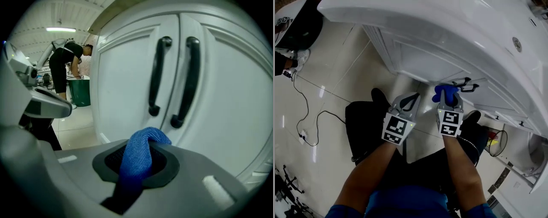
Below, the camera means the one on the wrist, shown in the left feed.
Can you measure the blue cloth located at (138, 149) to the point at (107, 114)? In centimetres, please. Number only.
17.7
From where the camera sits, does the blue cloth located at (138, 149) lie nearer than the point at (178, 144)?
yes
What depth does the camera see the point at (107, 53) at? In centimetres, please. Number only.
14.5
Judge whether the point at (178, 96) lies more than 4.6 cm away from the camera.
yes
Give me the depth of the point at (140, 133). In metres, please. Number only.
0.081
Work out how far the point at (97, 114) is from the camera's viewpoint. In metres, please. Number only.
0.260
